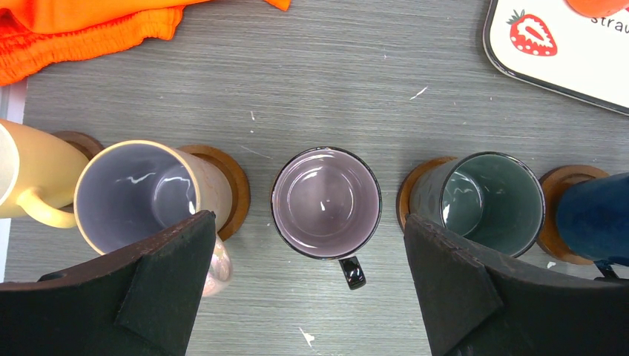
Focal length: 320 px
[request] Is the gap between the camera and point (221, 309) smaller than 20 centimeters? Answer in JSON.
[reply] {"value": false}
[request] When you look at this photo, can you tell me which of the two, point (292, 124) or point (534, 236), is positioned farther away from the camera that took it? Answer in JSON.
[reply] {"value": "point (292, 124)"}
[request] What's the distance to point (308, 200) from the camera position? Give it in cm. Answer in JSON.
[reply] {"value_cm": 33.7}
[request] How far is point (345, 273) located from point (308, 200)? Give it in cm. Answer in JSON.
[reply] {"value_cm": 9.6}
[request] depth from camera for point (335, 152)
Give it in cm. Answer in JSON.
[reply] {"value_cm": 25.7}
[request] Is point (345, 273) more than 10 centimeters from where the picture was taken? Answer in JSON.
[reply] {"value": true}
